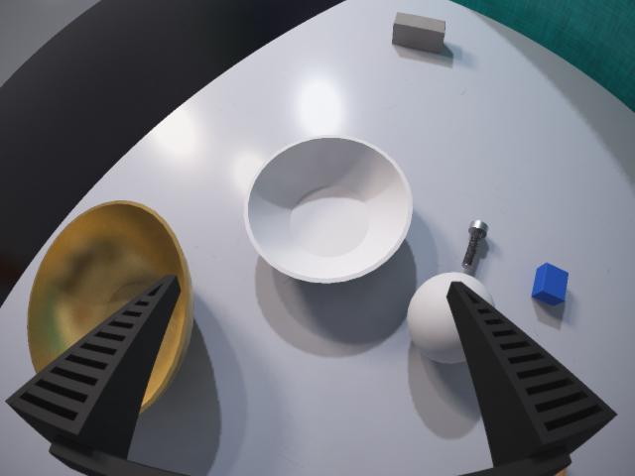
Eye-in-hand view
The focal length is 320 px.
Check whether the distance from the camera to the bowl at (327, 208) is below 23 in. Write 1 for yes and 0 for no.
1

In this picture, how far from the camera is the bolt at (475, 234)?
8.6 in

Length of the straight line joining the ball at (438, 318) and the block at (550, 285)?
4.4 in

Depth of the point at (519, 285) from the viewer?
8.3 in

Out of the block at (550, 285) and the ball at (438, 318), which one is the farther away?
The block

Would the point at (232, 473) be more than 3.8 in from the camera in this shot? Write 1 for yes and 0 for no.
1

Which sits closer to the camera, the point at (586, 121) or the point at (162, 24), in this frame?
The point at (586, 121)

